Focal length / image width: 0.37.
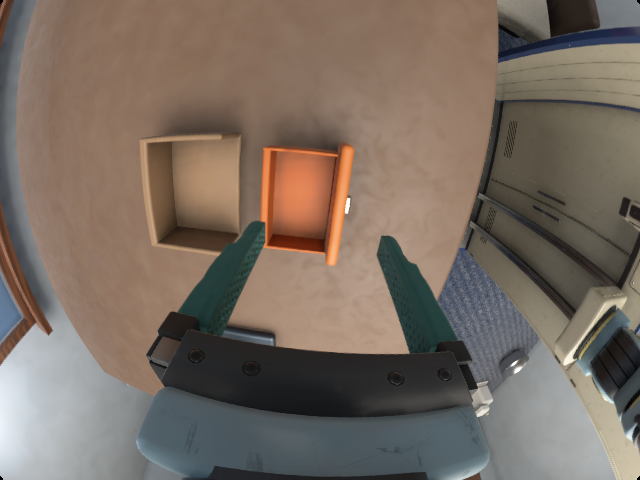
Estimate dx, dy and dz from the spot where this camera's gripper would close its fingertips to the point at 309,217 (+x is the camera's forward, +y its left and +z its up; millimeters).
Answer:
(99, 14, 24)

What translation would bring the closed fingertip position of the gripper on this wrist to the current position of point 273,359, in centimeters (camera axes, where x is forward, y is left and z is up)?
(-11.3, 1.4, -3.1)

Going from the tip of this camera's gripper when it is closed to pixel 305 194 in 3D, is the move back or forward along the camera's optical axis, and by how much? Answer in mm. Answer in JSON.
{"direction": "forward", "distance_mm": 87}

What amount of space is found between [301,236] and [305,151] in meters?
0.105

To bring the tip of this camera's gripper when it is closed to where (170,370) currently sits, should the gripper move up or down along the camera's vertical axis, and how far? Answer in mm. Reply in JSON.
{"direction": "down", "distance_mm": 33}

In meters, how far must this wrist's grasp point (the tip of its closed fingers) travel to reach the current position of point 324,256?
0.149

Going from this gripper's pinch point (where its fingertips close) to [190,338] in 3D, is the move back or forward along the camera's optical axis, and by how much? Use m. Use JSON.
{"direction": "back", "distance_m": 0.112}

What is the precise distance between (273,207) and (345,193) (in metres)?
0.089

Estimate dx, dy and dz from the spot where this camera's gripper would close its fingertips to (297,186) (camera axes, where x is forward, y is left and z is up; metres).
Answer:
(0.084, 0.026, 0.057)

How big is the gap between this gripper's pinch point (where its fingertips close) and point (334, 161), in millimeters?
109

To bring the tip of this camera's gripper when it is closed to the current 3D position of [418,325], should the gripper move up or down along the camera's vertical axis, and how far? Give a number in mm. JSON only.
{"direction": "down", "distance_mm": 36}

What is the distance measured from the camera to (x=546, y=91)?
15.53 inches

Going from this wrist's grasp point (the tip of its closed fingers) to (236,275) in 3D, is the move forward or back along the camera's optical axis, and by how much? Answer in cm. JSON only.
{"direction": "back", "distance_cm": 6.2}

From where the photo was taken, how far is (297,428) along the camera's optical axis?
3.9cm

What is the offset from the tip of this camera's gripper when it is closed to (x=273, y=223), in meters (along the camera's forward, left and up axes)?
(0.103, 0.055, 0.018)

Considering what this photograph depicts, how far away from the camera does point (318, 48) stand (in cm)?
20.4

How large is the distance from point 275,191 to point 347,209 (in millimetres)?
81

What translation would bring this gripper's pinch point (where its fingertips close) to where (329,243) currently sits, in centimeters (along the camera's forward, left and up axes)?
(7.1, -0.8, -0.4)

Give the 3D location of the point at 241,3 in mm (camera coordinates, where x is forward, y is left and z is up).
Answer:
(172, 92, 279)

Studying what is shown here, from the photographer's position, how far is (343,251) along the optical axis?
31.1 centimetres
